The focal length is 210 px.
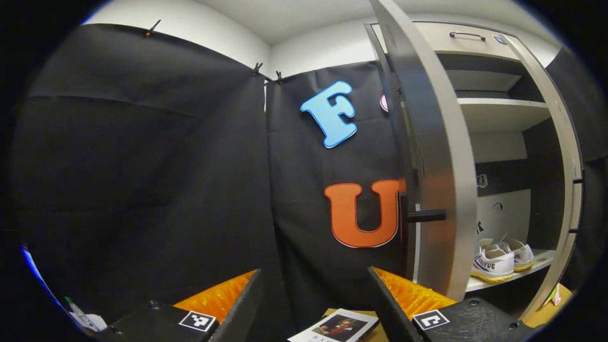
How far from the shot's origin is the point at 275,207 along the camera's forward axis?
0.882m

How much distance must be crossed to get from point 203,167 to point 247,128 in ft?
0.939

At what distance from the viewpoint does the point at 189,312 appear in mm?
65

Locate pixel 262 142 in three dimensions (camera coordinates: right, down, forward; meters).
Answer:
(-0.187, -0.150, 0.902)

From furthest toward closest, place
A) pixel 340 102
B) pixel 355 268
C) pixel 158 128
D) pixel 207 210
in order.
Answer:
pixel 340 102, pixel 355 268, pixel 207 210, pixel 158 128

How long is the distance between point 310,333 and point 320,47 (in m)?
1.930

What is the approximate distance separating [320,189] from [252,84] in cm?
66.9

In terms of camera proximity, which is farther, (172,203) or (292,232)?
(292,232)

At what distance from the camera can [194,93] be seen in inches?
24.66

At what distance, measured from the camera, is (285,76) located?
41.02 inches

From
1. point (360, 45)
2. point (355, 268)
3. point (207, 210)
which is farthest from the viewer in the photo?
point (360, 45)

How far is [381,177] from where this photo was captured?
2.650 ft

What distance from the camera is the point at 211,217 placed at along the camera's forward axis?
2.107 feet

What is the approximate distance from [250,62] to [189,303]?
5.539ft

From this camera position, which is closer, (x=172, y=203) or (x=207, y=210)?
(x=172, y=203)

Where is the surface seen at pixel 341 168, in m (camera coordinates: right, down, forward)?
(0.161, -0.015, 0.871)

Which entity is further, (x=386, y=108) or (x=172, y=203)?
(x=386, y=108)

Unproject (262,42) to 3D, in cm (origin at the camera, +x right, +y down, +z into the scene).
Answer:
(-40.1, -135.1, 149.4)

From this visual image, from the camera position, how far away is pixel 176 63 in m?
0.528

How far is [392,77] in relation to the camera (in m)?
0.340

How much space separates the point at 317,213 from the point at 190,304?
31.00 inches

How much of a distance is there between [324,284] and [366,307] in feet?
0.826

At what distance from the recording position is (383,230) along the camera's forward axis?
74.9 centimetres
